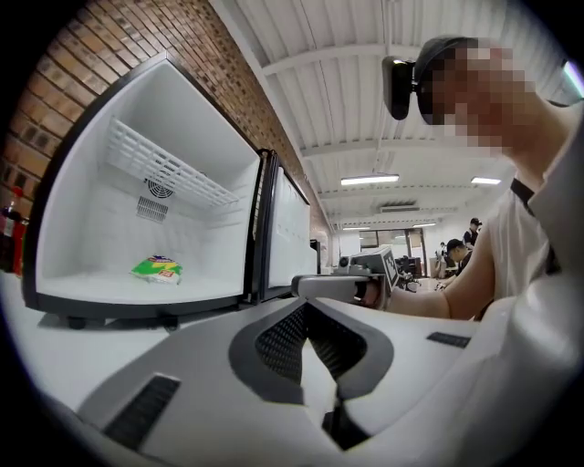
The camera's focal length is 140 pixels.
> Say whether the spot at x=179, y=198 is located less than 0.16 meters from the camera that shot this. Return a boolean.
false
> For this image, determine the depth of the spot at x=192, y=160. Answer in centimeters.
Maybe 33.7 centimeters.
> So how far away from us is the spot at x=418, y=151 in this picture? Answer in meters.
Somewhere near 1.815 meters.
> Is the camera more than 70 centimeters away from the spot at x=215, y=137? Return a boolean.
false
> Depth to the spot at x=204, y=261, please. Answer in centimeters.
Roughly 39.8 centimeters.
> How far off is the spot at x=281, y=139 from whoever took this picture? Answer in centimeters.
The depth is 146.4 centimeters.
